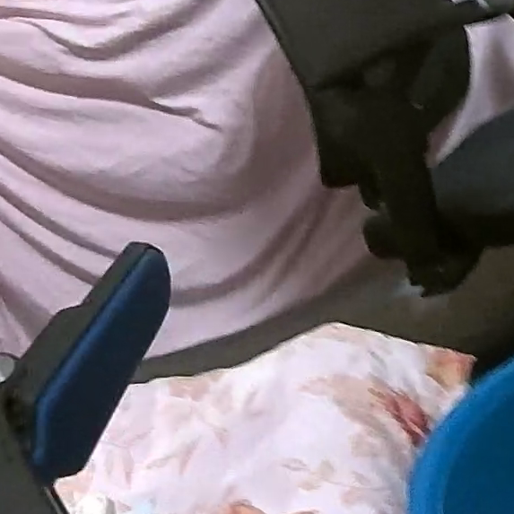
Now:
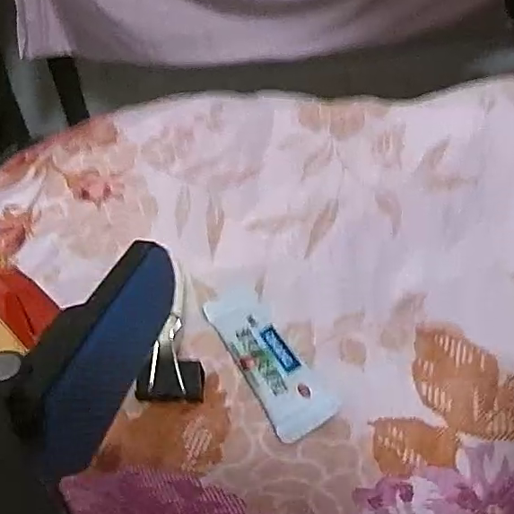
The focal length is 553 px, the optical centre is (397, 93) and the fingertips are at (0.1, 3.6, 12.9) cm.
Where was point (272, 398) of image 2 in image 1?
out of view
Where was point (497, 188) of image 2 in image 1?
[282, 412]
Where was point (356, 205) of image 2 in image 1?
[206, 440]
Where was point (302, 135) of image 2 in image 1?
[174, 403]
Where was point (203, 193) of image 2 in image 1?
[120, 450]
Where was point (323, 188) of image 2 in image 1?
[187, 434]
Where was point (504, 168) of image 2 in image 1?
[289, 397]
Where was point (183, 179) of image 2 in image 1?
[108, 444]
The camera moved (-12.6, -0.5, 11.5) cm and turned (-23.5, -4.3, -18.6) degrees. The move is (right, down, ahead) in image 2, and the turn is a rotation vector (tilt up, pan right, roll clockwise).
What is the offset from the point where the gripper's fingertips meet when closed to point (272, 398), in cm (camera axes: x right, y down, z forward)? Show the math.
In image 1: out of view, so can't triangulate
Depth ≈ 15.9 cm
Right of the camera ≈ -4.1 cm
Down from the camera ≈ 10.1 cm
Offset = (right, down, depth) − fingertips = (-4.1, 10.1, 15.9) − (0.1, 3.6, 12.9) = (-4.2, 6.5, 3.0) cm
Between the fingers? no
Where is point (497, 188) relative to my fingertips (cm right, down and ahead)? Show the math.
In image 1: (282, 412)
Lens distortion: too large to triangulate
Depth ≈ 23.1 cm
Right of the camera ≈ 4.3 cm
Down from the camera ≈ 4.1 cm
Offset = (right, down, depth) − fingertips = (4.3, 4.1, 23.1) − (0.1, 3.6, 12.9) = (4.2, 0.5, 10.2) cm
Between the fingers? no
